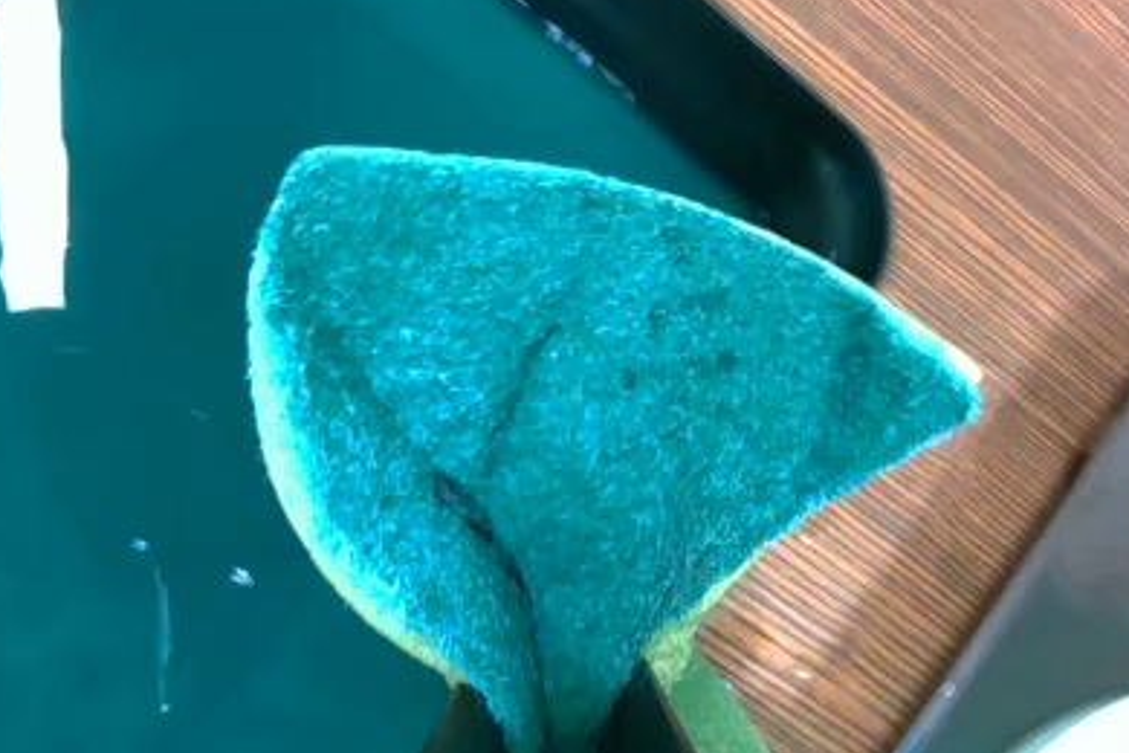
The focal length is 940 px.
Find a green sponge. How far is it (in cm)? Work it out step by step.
Position in the image: (583, 383)
Opposite edges: (261, 238), (710, 599)
Size in pixels = √((710 − 261)² + (599 − 238)²) = 576 px
Physical size ≈ 5.7 cm
Distance = focal length × physical size / size in pixels = 940 × 5.7 / 576 = 9.3 cm
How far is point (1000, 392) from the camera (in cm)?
24.5
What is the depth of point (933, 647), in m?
0.23
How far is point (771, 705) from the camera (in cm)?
22.2
